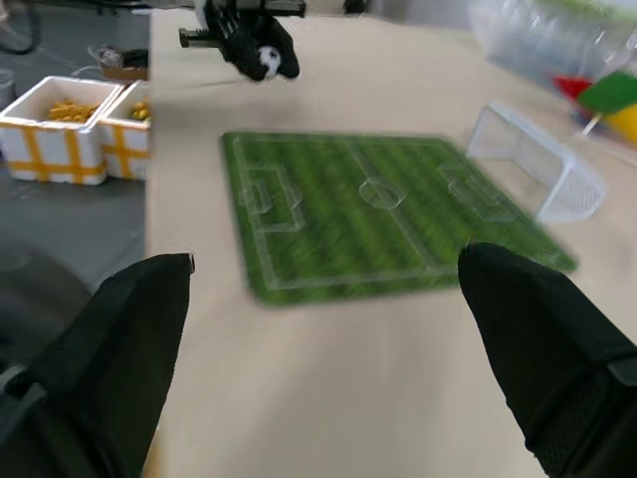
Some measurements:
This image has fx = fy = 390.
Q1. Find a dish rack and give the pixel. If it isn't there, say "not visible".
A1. not visible

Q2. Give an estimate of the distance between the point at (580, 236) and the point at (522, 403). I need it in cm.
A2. Roughly 27.6 centimetres.

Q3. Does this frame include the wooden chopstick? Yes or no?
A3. no

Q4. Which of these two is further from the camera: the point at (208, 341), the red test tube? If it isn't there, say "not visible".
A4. not visible

